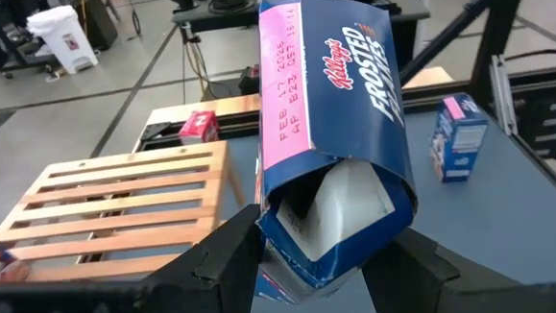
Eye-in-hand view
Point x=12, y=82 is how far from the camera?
About 140.4 inches
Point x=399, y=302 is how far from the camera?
About 2.8 inches
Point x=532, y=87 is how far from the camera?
About 24.6 inches
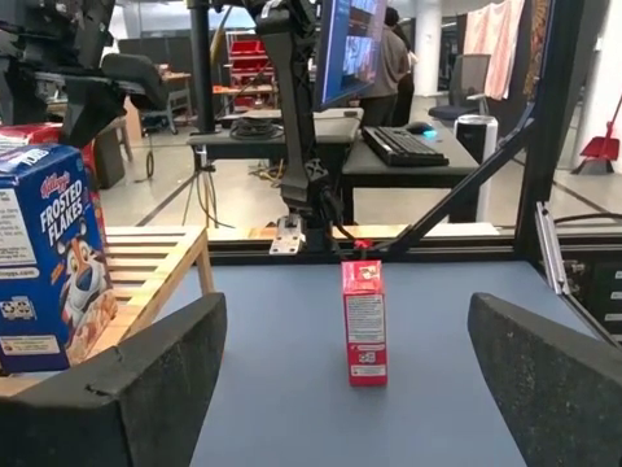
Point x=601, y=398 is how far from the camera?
About 2.5 inches
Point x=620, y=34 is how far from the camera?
About 134.8 inches
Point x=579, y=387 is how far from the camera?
About 2.7 inches
